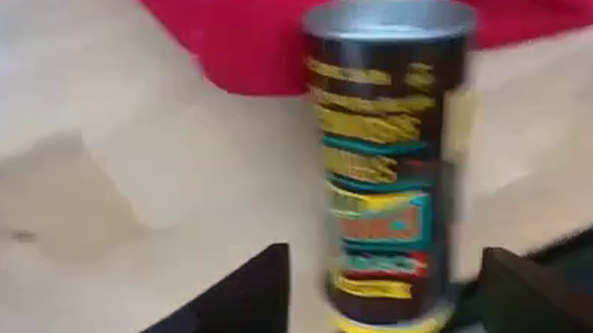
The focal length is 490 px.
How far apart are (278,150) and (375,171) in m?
0.054

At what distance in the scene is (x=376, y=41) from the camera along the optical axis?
123mm

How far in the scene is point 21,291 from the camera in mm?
198

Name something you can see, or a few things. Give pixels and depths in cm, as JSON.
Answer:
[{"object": "dark yellow-capped bottle", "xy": [387, 164], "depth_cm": 13.8}]

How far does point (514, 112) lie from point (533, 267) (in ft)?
0.389

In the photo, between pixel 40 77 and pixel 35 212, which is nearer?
pixel 40 77

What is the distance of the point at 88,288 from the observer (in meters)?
0.201

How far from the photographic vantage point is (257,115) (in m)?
0.176

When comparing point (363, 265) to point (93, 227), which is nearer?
point (363, 265)

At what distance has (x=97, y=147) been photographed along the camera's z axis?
0.570ft

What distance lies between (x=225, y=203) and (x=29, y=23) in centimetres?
8.7

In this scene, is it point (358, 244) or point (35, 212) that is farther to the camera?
point (35, 212)

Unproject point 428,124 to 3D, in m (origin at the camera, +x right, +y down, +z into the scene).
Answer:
(0.036, -0.011, 0.132)

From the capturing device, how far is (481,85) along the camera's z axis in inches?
7.22

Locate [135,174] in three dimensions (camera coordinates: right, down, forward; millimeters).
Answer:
(-57, 3, 181)

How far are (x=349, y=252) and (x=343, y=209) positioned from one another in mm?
15

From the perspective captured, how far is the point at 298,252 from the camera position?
8.22 inches

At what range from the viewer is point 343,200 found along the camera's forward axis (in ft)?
0.488
